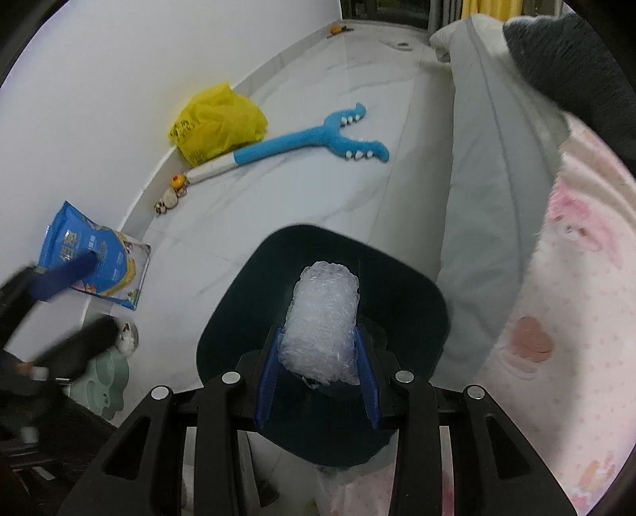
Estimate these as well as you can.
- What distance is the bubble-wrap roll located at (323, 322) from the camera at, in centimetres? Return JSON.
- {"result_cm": 10.9}
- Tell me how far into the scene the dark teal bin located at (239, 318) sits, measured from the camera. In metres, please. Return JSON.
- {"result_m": 0.284}
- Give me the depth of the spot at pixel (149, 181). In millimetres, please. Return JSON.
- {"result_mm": 632}
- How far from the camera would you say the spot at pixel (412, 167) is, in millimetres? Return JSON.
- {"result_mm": 618}
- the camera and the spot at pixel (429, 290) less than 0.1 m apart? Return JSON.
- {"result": false}
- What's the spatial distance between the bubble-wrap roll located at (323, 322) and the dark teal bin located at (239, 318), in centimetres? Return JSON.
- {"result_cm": 20.4}
